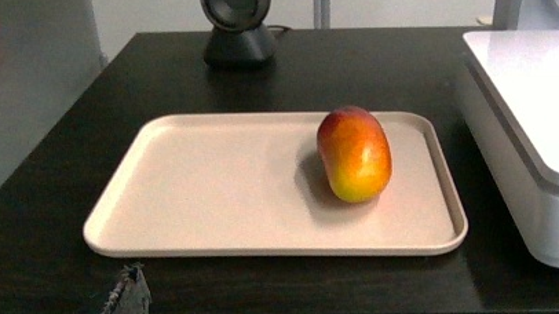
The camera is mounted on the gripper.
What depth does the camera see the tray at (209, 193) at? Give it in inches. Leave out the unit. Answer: 19
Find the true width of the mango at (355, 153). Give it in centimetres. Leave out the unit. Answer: 6
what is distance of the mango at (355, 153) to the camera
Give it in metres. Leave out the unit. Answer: 0.45
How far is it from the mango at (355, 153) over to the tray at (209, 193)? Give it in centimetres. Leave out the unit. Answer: 14
